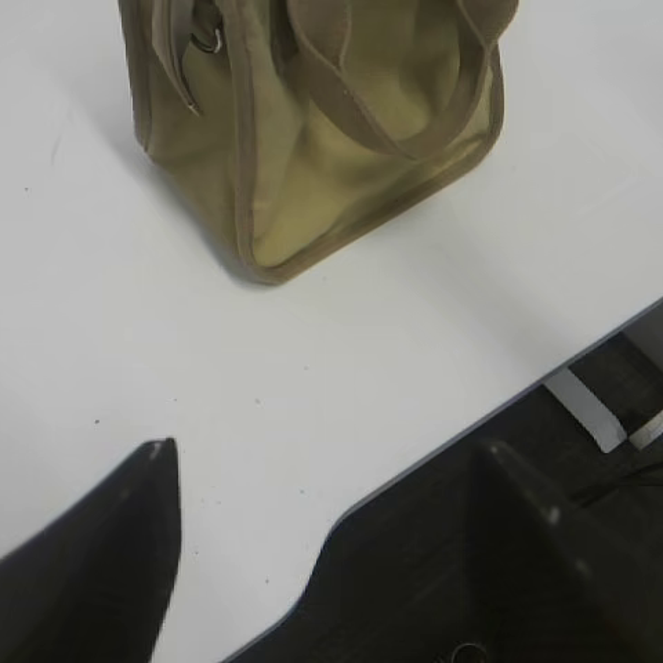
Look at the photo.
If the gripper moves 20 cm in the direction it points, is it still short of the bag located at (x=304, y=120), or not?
yes
